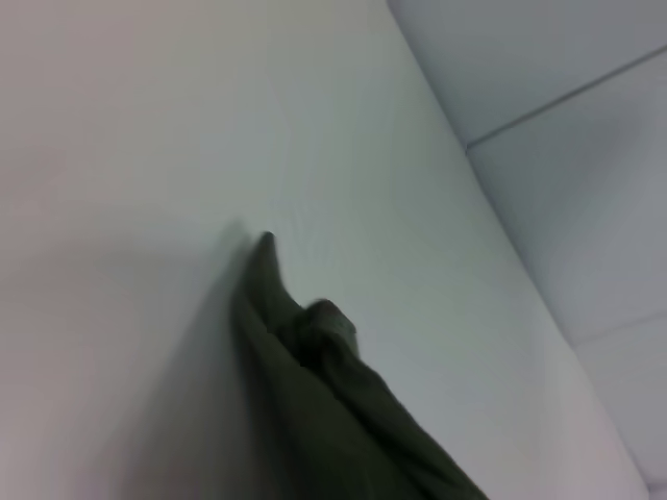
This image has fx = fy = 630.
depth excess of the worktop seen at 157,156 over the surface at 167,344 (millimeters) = 46
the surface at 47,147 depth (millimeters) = 237
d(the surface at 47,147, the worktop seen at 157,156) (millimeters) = 63
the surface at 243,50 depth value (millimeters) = 424
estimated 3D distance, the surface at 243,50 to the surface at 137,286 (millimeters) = 230
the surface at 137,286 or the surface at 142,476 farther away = surface at 137,286
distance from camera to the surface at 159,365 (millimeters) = 241
